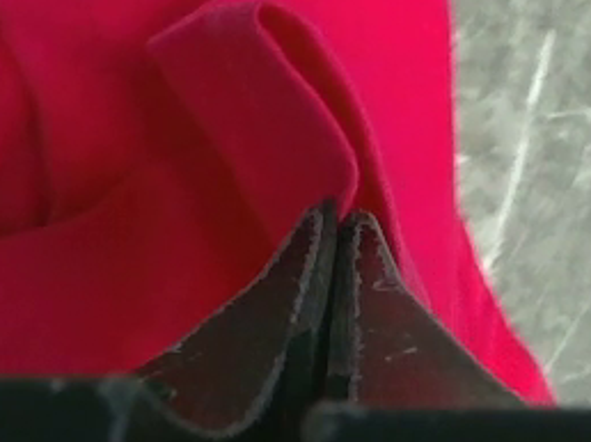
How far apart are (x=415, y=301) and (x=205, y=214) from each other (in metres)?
0.13

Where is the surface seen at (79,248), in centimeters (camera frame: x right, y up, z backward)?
(-5.2, -0.6, -22.3)

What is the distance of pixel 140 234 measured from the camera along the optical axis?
22.9 centimetres

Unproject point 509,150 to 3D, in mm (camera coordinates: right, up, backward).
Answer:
(82, 27, -335)

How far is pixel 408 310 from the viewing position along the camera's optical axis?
0.328 ft

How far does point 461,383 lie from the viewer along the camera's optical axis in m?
0.08

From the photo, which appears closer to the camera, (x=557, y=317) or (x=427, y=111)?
(x=427, y=111)

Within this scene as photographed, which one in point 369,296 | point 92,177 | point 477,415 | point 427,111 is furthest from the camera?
point 427,111

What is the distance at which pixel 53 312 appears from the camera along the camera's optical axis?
0.728ft

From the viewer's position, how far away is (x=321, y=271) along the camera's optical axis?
11.5cm

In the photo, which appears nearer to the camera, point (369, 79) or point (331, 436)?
point (331, 436)

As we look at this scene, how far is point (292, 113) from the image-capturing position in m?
0.18

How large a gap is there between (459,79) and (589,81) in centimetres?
8.0

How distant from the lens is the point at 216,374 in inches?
3.29

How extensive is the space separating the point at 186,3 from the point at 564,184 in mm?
193

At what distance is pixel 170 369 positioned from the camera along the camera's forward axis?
0.09 metres

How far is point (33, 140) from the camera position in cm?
22.1

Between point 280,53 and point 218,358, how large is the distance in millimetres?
109

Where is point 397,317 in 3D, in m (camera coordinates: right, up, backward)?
(0.011, -0.010, -0.097)

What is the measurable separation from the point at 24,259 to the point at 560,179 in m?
0.22

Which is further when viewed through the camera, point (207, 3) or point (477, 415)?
point (207, 3)

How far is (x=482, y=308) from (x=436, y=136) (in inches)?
2.94

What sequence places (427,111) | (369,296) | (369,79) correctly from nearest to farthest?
(369,296) → (369,79) → (427,111)
